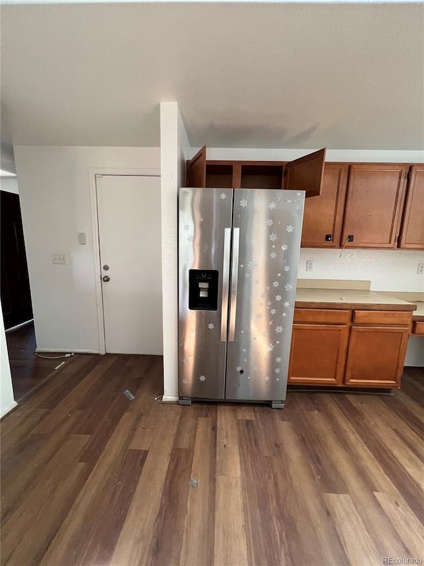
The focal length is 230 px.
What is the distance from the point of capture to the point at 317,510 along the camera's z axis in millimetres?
1260

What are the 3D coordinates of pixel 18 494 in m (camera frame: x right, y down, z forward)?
(-1.12, 1.22, 1.31)

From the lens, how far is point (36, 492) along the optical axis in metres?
1.32

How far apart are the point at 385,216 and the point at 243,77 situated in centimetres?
188

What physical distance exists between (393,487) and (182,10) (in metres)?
2.75

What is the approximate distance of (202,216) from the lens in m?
1.72

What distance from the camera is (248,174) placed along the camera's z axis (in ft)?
8.33

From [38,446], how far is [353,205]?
3.34 m

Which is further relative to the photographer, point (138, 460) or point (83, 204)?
point (83, 204)

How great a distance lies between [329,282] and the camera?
2.62m

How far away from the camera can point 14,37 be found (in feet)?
3.67

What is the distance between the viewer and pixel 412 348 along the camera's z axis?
2717mm

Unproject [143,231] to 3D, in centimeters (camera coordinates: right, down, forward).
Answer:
(-80, -60, 265)

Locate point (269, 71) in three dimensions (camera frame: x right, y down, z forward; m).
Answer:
(0.33, -1.22, 1.31)

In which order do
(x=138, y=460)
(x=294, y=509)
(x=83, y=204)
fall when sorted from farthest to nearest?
(x=83, y=204), (x=138, y=460), (x=294, y=509)

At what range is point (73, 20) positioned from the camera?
1.03 metres

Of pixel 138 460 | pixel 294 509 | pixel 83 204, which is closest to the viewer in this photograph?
pixel 294 509

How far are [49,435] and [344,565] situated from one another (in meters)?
1.95

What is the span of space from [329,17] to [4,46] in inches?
62.9

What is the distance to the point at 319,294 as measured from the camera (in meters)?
2.33

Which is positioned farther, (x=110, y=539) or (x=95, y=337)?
(x=95, y=337)

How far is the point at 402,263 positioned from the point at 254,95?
240cm

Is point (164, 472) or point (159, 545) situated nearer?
point (159, 545)
